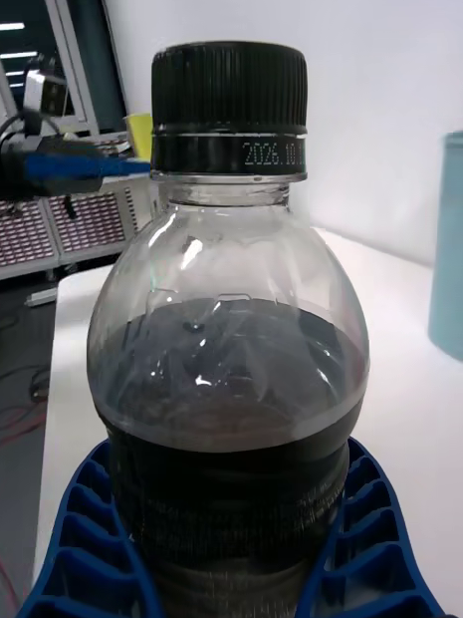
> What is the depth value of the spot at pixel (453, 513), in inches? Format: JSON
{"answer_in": 10.6}
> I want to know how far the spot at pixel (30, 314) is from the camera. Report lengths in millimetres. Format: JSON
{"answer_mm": 2859}
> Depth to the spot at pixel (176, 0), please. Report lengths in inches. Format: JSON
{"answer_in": 57.7}
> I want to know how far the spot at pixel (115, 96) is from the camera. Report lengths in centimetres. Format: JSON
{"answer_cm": 311.9}
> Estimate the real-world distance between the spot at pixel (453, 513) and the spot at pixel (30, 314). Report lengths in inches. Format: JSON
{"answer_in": 120.8}
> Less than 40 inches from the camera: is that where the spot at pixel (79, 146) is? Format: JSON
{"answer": true}
